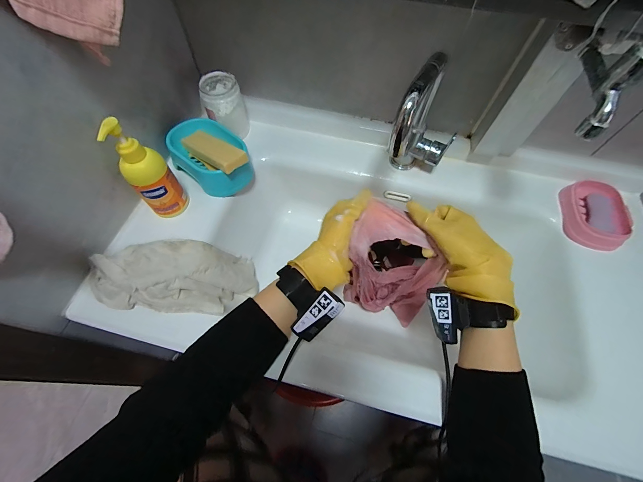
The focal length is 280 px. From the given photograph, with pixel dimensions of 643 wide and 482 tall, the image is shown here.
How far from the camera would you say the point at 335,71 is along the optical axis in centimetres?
51.6

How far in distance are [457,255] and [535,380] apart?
11.05 inches

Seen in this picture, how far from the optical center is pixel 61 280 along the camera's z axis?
0.39m

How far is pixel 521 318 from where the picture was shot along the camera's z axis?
49.4 cm

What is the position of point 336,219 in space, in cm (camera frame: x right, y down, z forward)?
(2.0, -3.0, 38.5)

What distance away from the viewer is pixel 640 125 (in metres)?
0.47

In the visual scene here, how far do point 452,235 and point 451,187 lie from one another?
0.22 metres

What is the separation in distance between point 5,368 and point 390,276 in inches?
21.95

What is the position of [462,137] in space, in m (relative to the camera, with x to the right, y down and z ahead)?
(0.282, -0.206, 0.553)

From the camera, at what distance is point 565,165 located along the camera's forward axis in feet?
1.78

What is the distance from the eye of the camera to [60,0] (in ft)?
0.88

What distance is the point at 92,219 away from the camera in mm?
417

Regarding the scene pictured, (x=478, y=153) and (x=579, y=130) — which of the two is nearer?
(x=579, y=130)

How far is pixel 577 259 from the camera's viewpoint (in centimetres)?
47.3

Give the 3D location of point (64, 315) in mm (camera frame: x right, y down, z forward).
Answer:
(-372, 109, 403)

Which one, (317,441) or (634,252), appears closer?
(634,252)

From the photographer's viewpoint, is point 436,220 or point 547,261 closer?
point 436,220

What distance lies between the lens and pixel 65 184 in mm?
363

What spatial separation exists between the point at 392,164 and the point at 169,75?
439mm

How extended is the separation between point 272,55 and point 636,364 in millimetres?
746

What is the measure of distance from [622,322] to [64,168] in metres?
0.81

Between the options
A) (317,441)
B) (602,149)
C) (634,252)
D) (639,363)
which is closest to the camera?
(639,363)

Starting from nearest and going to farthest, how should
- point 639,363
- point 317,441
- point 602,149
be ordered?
point 639,363, point 602,149, point 317,441
